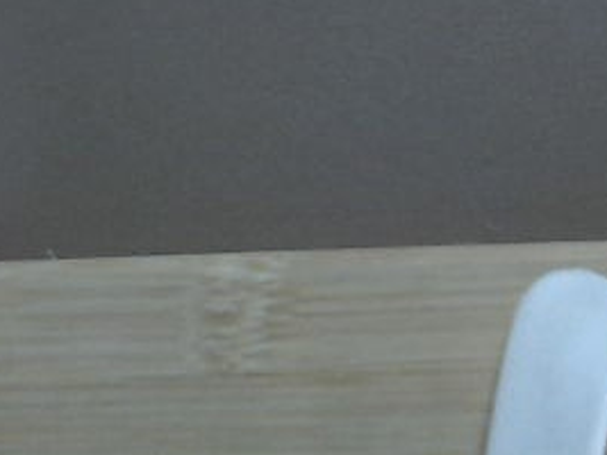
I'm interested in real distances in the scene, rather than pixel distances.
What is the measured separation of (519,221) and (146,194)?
0.219 ft

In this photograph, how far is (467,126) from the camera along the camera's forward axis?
0.603ft

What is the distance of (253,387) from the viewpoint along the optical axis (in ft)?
0.56

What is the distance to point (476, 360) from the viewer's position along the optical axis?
166 millimetres

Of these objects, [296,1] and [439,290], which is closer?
[439,290]

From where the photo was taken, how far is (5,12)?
0.20 m

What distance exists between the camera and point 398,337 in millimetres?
168

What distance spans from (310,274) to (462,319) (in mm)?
25

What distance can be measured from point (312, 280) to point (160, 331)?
2.6cm

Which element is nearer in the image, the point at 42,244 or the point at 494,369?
the point at 494,369

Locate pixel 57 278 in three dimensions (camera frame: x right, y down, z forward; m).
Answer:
(-0.040, 0.008, 0.176)

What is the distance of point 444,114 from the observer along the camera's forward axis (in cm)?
18.4

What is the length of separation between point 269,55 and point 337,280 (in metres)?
0.04

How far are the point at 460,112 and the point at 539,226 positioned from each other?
0.080 feet

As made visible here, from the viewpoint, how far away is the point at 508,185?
0.18m

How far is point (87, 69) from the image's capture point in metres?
0.19

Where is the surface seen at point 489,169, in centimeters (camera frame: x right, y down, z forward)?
(3.3, -1.0, 18.3)

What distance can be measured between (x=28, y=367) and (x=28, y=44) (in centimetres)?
6.0

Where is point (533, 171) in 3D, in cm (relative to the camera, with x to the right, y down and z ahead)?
(4.0, -1.0, 18.2)

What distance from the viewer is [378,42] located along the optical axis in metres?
0.19
